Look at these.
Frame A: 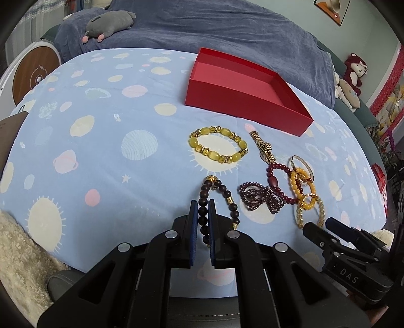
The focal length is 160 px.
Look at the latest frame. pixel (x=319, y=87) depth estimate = 90 centimeters
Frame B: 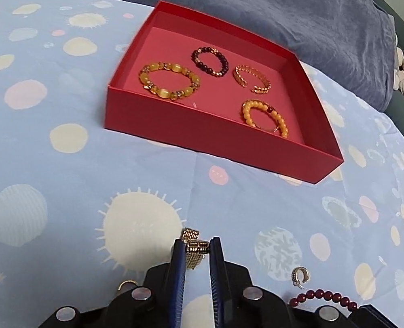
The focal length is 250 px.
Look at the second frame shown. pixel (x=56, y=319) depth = 6 centimeters
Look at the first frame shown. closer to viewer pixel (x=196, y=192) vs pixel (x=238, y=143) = pixel (x=196, y=192)
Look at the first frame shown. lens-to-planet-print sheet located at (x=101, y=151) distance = 16 centimeters
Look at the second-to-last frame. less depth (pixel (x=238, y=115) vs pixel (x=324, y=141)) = pixel (x=238, y=115)
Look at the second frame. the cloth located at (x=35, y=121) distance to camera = 19 centimeters
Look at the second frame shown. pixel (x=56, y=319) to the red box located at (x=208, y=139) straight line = 18 centimeters
